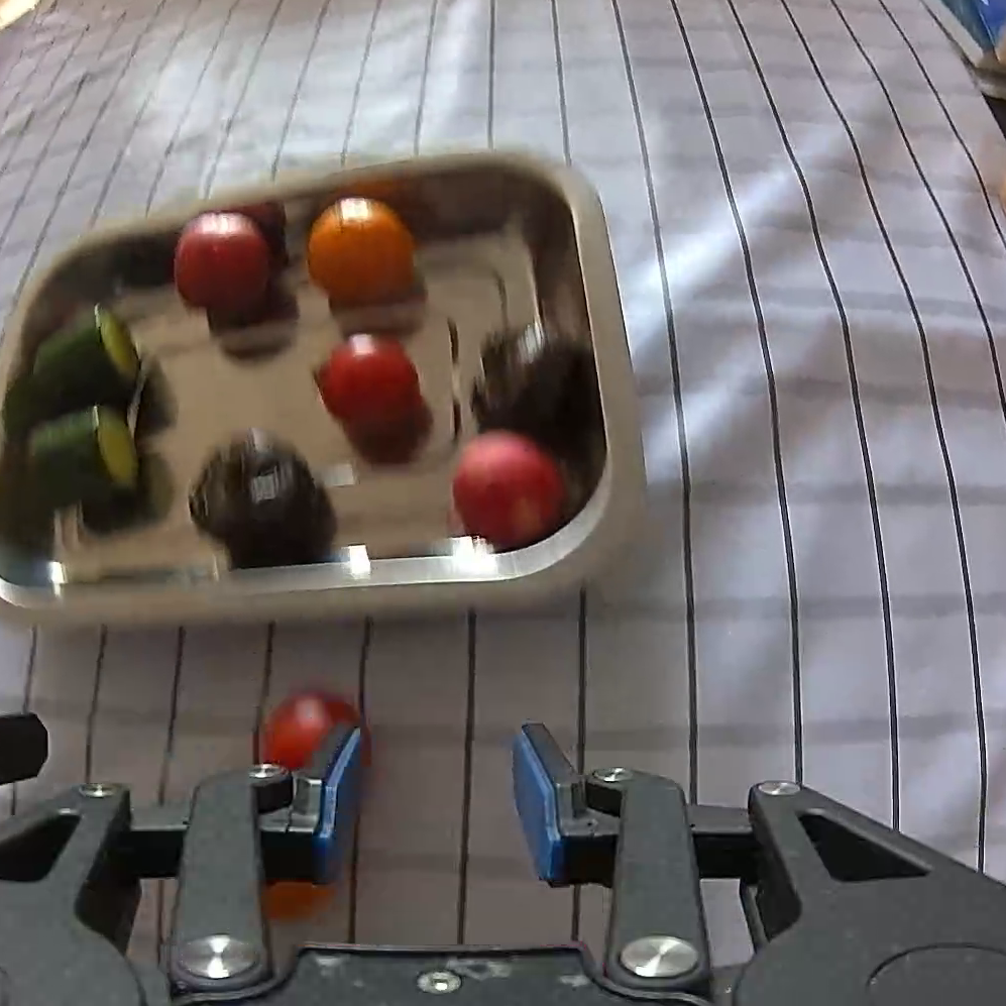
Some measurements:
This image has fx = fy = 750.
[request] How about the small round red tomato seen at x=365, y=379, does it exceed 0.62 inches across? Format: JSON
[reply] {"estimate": true}
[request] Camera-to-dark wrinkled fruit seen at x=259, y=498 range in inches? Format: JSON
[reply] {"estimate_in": 9.6}
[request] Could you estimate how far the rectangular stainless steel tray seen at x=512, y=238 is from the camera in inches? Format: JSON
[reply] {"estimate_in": 11.2}
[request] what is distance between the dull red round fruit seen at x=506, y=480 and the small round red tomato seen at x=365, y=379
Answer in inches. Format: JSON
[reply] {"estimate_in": 2.6}
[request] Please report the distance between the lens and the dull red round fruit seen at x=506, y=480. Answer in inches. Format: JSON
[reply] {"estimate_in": 8.9}
